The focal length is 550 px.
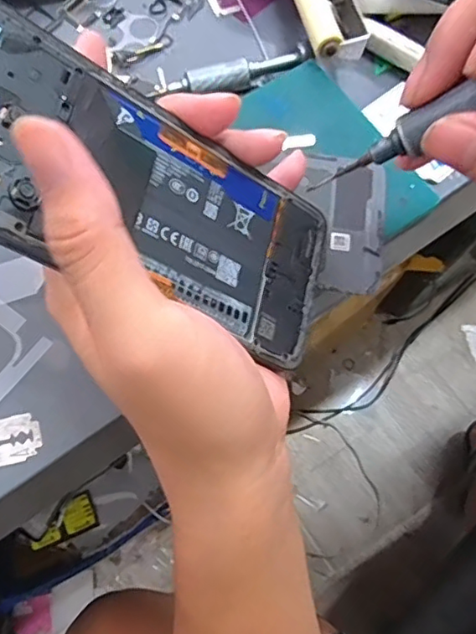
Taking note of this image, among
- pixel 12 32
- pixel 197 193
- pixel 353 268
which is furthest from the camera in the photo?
pixel 353 268

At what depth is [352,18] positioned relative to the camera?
32.2 cm

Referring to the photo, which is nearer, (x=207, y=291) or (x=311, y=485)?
(x=207, y=291)

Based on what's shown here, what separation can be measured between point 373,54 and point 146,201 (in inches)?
8.32

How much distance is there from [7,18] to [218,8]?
7.93 inches

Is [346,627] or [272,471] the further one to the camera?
[346,627]

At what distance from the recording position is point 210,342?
0.551 feet

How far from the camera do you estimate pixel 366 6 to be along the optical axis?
13.33 inches

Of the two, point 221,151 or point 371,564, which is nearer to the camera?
point 221,151

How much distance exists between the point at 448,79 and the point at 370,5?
17.8 cm

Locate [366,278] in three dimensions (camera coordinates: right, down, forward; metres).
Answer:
(0.060, -0.017, 0.275)

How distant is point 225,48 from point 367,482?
0.802 m

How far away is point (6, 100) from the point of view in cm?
17.5

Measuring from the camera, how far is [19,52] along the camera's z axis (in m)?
0.182

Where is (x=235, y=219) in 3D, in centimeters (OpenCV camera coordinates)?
(-0.2, -3.8, 22.5)

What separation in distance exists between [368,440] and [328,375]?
0.133m

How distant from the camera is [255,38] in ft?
1.123

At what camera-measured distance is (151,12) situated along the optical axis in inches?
13.59

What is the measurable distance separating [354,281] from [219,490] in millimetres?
129

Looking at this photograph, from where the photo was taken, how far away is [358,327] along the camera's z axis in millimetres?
1055

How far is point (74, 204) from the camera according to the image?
14.8 cm

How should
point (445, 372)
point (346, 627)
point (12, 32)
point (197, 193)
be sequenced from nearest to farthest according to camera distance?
point (12, 32), point (197, 193), point (346, 627), point (445, 372)

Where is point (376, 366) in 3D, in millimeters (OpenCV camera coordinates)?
(247, 93, 1042)
